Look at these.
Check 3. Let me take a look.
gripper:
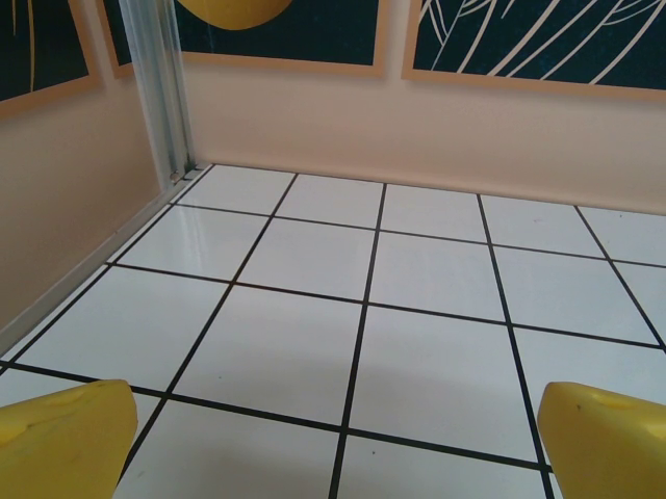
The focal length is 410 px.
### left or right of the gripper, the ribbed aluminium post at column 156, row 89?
Left

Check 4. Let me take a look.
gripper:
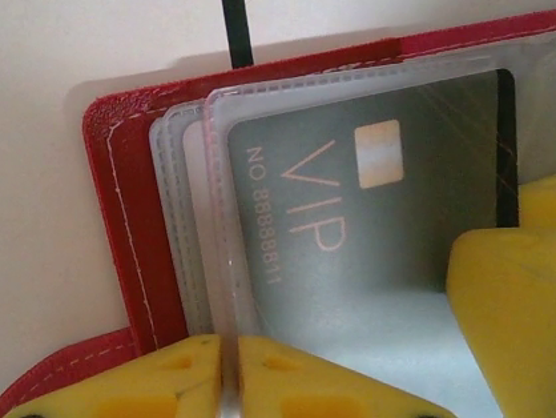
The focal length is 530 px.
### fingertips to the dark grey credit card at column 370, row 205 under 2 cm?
No

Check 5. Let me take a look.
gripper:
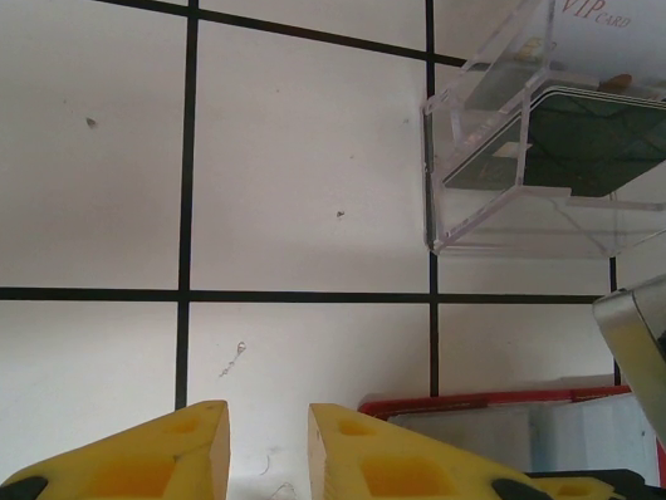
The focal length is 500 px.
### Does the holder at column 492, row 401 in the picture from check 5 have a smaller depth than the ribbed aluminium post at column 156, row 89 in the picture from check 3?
Yes

